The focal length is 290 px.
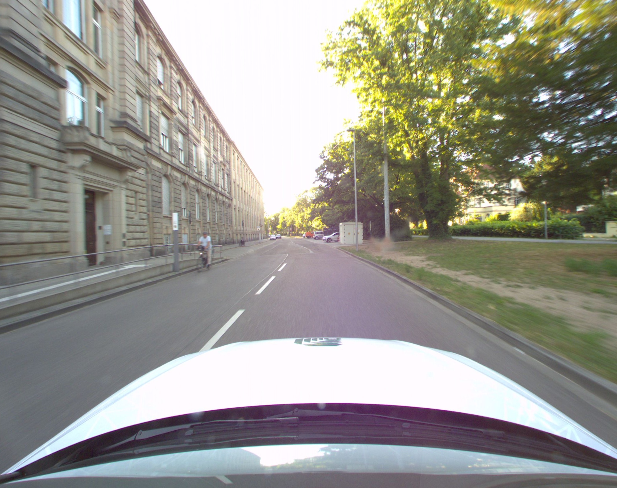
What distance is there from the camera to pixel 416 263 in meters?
11.8

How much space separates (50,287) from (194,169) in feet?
73.5

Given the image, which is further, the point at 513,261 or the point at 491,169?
the point at 491,169

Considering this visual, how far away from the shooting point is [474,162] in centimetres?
2121

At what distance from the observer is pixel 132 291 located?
858cm

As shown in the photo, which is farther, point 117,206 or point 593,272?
point 117,206

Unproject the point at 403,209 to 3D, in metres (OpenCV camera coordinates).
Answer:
(13.91, -5.05, 41.28)

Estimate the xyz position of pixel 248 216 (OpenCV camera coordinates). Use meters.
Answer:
(-12.56, -5.80, 59.66)

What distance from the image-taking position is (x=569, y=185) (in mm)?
8983

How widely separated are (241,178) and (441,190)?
39800mm

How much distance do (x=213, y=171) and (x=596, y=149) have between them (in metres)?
32.6

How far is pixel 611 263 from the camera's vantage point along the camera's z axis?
272 inches

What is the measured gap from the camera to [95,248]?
42.0ft

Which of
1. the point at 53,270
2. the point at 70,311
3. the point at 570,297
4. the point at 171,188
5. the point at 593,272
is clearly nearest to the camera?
the point at 570,297

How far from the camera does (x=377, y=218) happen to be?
37347 millimetres

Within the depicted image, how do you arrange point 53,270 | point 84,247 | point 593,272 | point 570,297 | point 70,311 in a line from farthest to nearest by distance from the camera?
point 84,247 → point 53,270 → point 593,272 → point 70,311 → point 570,297

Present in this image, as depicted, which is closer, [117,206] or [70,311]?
[70,311]

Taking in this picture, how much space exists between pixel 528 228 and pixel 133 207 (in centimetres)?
3185

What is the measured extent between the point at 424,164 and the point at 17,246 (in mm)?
21965

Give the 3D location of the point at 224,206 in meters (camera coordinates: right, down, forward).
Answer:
(-11.48, -5.25, 39.43)

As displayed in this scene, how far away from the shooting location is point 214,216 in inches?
1316

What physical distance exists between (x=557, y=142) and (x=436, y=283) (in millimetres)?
6971

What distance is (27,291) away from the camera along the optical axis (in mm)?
7499
